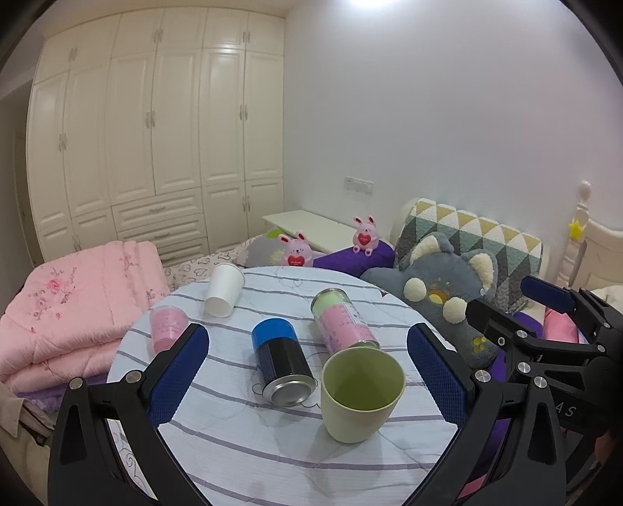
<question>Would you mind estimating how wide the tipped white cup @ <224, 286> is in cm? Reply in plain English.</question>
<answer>Side to side, the width of the tipped white cup @ <224, 286> is about 6.0 centimeters.</answer>
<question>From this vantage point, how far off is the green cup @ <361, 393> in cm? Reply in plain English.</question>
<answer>Along the camera's viewing axis, the green cup @ <361, 393> is 23.6 centimeters out.</answer>
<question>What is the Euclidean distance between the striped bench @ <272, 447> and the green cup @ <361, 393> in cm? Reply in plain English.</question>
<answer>The segment joining the striped bench and the green cup @ <361, 393> has a length of 11.9 centimeters.</answer>
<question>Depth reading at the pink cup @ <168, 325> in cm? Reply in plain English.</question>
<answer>The range from the camera to the pink cup @ <168, 325> is 30.2 centimeters.</answer>
